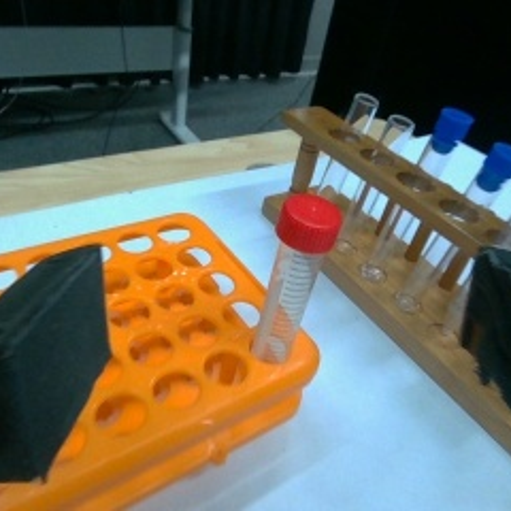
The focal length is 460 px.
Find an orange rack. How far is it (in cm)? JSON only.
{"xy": [188, 397], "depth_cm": 17.8}
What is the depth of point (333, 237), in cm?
15.5
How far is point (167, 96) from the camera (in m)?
2.14
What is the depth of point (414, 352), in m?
0.27
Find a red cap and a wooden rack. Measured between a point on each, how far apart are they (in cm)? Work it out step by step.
Red cap: pixel (309, 222), depth ~ 15.0 cm
Wooden rack: pixel (450, 218), depth ~ 23.3 cm
Difference across the image ~ 8.4 cm
Depth difference = 23.3 - 15.0 = 8.3 cm
Straight-line distance = sqrt(difference across the image**2 + depth difference**2) = sqrt(8.4**2 + 8.3**2) = 11.8 cm
